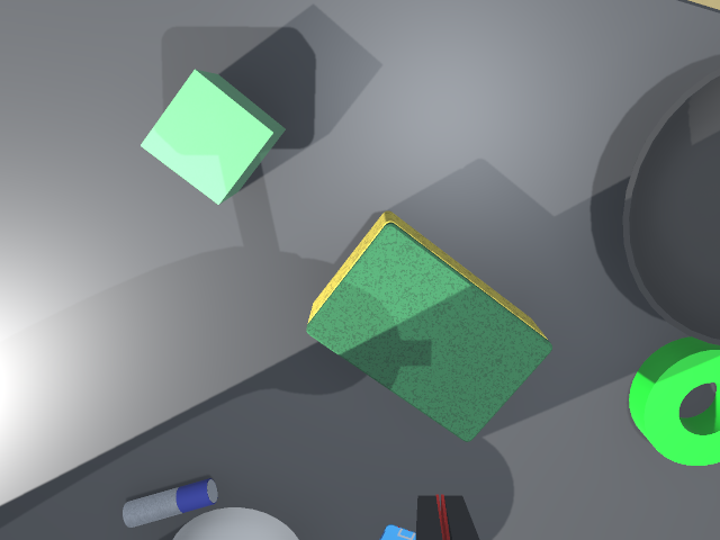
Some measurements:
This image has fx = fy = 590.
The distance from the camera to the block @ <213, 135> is 255mm.
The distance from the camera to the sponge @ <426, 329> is 279mm.
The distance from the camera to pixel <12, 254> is 311mm.
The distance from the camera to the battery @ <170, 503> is 335mm.
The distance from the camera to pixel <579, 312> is 316mm.
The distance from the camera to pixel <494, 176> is 297mm.
